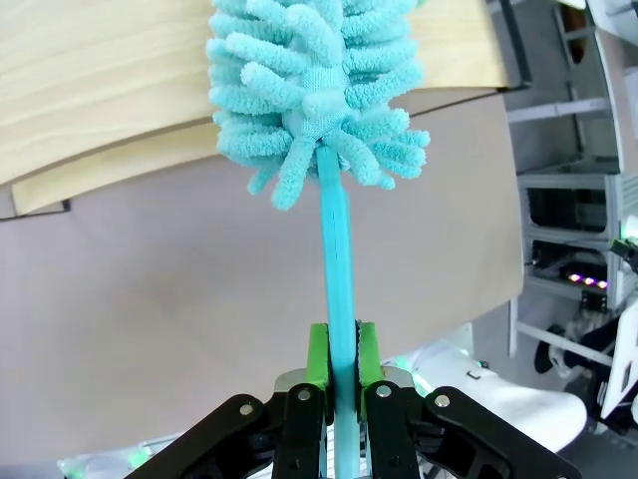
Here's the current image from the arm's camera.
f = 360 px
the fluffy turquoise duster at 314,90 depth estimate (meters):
0.11
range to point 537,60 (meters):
1.95
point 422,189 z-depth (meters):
0.59
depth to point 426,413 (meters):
0.09
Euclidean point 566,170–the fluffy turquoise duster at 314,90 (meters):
2.45
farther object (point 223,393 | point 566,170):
point 566,170
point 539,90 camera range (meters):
1.97
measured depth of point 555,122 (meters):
2.08
